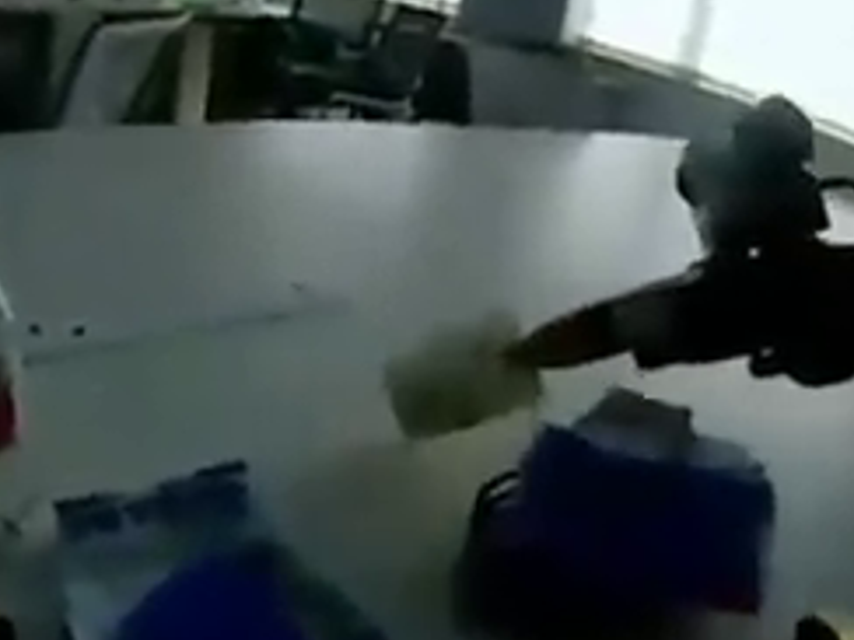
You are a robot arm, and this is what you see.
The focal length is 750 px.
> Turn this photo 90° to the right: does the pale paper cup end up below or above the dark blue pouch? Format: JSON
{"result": "above"}
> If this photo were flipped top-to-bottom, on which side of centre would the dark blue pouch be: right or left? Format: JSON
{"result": "right"}
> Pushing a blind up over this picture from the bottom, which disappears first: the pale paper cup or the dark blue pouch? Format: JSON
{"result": "the dark blue pouch"}
